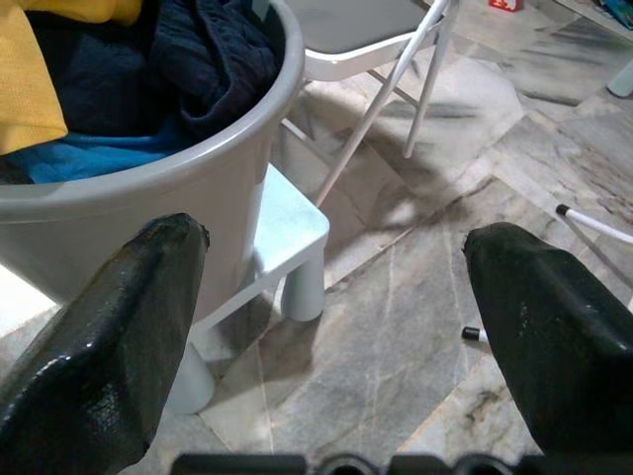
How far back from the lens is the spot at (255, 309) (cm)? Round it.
82 centimeters
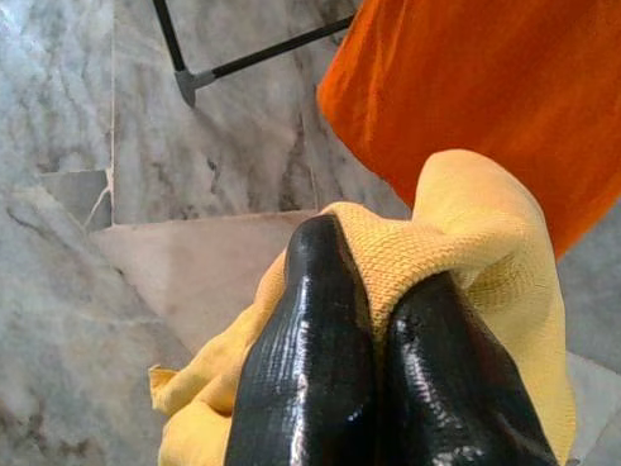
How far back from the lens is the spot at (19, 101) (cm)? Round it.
81 centimeters
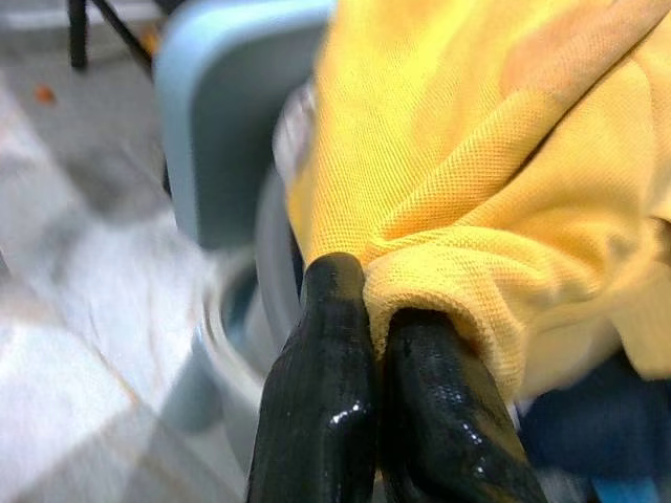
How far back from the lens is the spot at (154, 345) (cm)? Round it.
73 centimeters
